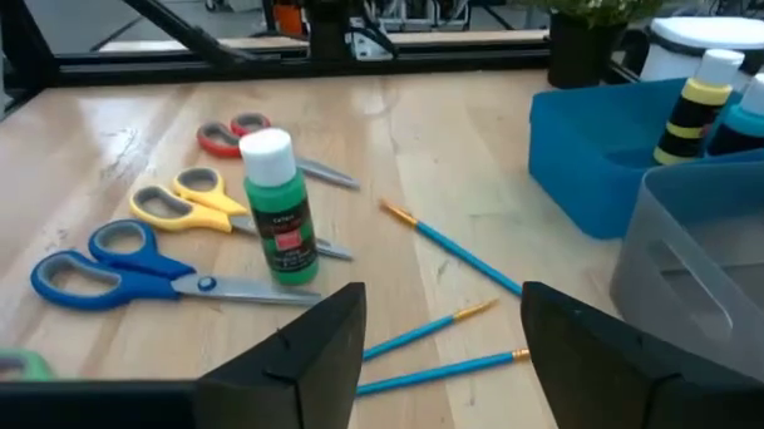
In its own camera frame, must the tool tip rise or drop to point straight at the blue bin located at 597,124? up
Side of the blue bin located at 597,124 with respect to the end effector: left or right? right
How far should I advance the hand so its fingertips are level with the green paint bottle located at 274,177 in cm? 11.5 centimetres
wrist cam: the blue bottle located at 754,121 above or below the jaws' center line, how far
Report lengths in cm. 2.7 centimetres up
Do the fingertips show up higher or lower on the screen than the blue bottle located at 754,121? lower
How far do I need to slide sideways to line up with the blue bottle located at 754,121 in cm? 23.8 centimetres to the right
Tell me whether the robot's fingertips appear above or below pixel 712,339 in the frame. above
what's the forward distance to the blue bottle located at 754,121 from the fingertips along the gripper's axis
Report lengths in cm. 20.0 centimetres
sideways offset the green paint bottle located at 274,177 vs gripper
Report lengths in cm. 8.0 centimetres to the left
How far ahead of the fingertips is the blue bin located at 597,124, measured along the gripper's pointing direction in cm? 28.9 centimetres
